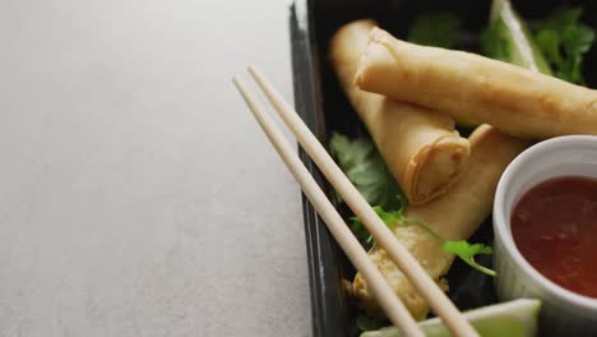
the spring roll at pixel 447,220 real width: 2.3 cm
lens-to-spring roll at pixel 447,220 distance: 42.0 cm
